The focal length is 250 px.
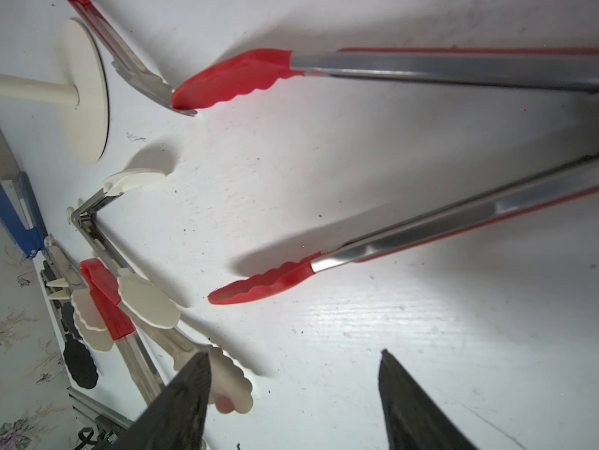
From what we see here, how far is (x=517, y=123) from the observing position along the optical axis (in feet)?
0.32

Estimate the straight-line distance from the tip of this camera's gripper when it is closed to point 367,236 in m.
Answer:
0.07

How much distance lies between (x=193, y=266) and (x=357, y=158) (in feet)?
0.56

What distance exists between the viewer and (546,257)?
10.1cm

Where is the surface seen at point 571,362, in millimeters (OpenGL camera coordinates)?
(107, -50, -104)

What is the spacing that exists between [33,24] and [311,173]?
45.1 centimetres

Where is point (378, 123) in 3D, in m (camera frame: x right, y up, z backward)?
(0.038, 0.046, -0.123)

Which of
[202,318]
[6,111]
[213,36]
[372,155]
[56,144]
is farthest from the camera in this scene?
[6,111]

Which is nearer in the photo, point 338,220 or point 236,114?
point 338,220

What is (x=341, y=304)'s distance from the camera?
0.501 feet

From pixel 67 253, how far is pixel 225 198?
0.41 m

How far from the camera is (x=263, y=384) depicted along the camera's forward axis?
0.20 meters

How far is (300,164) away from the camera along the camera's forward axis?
0.15 m

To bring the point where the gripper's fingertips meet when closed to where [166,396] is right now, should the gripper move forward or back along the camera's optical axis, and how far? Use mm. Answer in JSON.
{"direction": "back", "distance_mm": 24}

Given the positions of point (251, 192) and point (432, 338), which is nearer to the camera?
point (432, 338)

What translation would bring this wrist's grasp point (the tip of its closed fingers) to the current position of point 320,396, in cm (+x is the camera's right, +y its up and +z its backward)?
(1.7, -6.0, -8.0)

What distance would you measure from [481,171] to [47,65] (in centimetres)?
49.0

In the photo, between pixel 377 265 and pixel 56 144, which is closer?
pixel 377 265

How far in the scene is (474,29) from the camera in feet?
0.32

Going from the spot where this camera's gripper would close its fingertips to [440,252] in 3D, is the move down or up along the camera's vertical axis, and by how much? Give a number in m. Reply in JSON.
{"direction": "up", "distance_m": 0.038}

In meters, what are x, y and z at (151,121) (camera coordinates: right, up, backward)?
(-0.132, 0.085, -0.218)

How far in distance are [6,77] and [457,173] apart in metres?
0.38

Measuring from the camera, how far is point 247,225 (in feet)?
0.59

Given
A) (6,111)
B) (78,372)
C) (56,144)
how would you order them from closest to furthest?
(56,144) < (78,372) < (6,111)

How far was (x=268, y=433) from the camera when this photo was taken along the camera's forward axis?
0.702 ft

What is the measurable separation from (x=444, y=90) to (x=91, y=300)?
1.476 feet

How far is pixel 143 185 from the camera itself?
24.1cm
